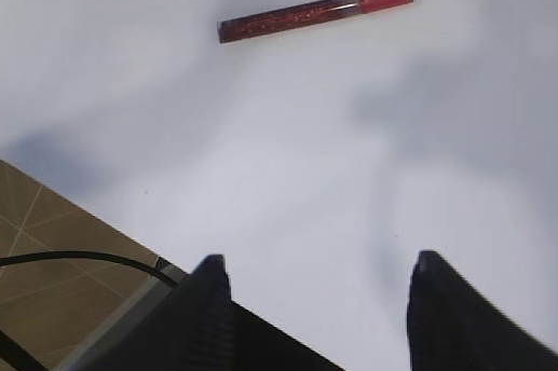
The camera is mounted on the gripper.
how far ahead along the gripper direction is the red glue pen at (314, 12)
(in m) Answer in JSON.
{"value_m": 0.252}
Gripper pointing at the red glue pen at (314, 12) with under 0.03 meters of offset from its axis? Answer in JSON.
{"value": true}
